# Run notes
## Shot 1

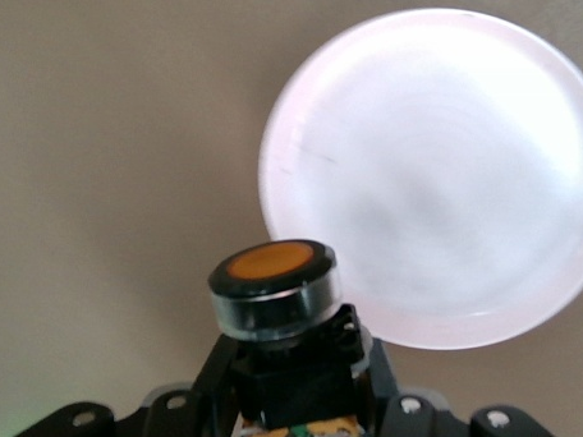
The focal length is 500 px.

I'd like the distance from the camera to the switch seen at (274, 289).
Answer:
0.131 metres
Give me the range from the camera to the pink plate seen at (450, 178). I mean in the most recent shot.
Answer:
0.257 metres
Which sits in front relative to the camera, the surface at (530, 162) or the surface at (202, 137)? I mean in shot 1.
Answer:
The surface at (530, 162)
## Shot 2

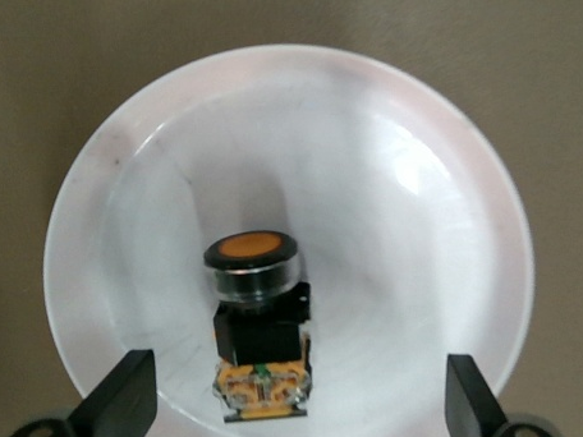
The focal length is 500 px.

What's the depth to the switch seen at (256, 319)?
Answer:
0.180 metres
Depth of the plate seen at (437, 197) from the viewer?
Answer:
0.188 metres
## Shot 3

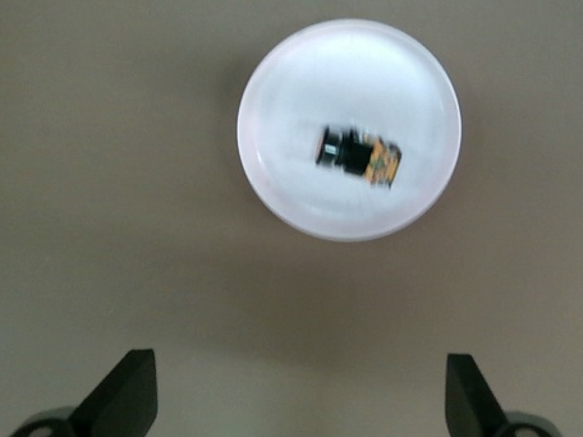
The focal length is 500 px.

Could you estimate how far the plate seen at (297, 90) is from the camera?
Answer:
0.401 metres
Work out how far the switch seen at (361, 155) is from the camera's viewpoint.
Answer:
0.394 metres
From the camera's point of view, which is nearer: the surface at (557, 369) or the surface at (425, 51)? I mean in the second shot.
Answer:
The surface at (425, 51)
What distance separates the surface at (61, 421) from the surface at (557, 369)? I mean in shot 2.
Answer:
0.193 metres
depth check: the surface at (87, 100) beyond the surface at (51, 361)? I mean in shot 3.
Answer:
No
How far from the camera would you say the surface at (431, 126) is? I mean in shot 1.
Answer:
0.251 metres
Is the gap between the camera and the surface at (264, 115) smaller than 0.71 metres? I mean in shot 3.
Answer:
Yes
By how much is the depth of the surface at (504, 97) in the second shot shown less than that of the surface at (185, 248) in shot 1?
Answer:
0.150 metres
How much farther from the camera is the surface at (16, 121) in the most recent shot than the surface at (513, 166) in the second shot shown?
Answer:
0.251 metres
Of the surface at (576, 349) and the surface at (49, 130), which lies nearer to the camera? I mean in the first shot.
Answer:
The surface at (576, 349)
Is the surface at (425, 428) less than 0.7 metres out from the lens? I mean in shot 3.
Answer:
Yes
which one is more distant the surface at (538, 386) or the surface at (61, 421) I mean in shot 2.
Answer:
The surface at (538, 386)
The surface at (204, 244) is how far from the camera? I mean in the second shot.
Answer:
0.199 metres
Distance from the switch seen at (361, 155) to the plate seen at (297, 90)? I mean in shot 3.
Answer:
0.075 metres
